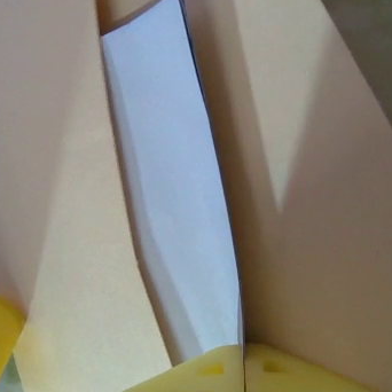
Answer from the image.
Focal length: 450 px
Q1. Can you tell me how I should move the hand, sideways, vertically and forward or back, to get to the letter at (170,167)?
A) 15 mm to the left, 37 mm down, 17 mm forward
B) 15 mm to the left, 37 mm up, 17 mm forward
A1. B

